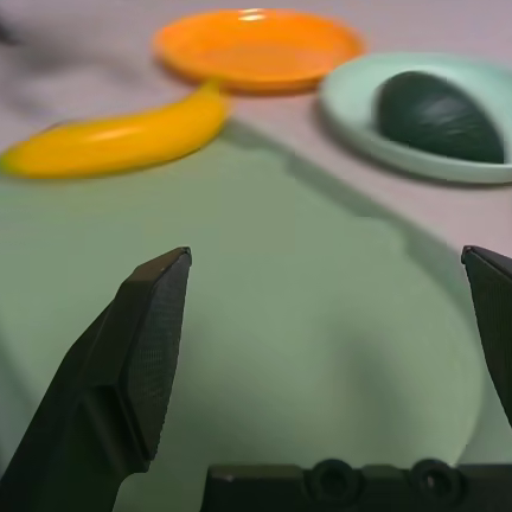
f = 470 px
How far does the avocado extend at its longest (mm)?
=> 78 millimetres
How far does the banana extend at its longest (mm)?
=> 142 millimetres
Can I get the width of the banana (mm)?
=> 34 millimetres
